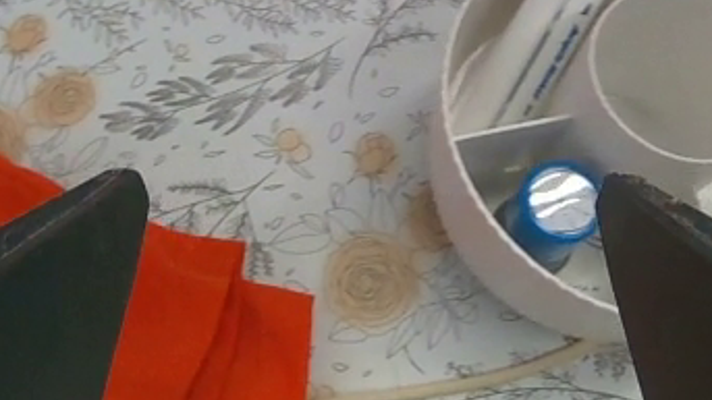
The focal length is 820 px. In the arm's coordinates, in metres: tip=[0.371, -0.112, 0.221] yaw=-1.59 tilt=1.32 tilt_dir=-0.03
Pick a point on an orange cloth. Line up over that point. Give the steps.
Orange cloth: at (208, 380)
Where the gripper would land: (352, 347)
Offset right in the picture ≈ -0.051 m
Offset up in the picture ≈ -0.017 m
Picture right, in the arm's axes = (cos(yaw), sin(yaw)) = (cos(-1.59), sin(-1.59)) = (-0.019, -1.000)
Picture up, in the arm's axes = (-sin(yaw), cos(yaw)) = (1.000, -0.019)
Move = offset right * picture right + offset up * picture up = -0.051 * (-0.019, -1.000) + (-0.017) * (1.000, -0.019) = (-0.016, 0.051) m
Goal = tip + move = (0.371, -0.112) + (-0.016, 0.051) = (0.355, -0.061) m
Distance to move = sqrt((-0.016)^2 + 0.051^2) = 0.053 m
Lined up to begin with (within 0.02 m)? 0.053 >= 0.02, so no
